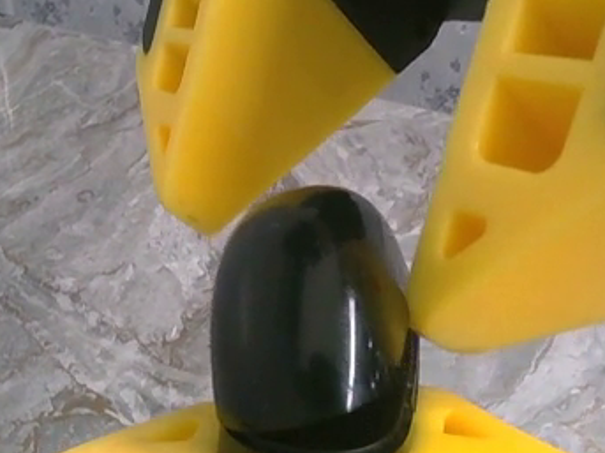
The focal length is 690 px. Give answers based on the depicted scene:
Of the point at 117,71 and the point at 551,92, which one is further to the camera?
the point at 117,71

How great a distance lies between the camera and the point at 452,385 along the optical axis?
16.24 inches

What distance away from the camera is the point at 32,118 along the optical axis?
56.9cm

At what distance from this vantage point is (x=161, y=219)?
494 millimetres

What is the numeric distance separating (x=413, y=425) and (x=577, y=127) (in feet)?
0.12

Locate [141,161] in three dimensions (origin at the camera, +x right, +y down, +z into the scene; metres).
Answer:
(-0.127, -0.052, 0.543)

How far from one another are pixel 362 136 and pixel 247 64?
47.8 cm

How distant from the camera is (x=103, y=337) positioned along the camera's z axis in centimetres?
41.1

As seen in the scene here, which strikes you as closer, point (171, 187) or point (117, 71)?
point (171, 187)

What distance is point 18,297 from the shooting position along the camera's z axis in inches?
16.76

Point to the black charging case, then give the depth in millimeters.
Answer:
[313,321], 72 millimeters

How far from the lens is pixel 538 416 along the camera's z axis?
1.321ft

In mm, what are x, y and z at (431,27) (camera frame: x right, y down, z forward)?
(31, -49, 167)

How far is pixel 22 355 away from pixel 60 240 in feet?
0.32

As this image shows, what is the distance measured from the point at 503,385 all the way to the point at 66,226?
303mm

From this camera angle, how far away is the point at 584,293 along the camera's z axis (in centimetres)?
8.3

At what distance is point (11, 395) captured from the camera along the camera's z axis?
0.37 meters

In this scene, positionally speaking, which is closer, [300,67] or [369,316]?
[369,316]
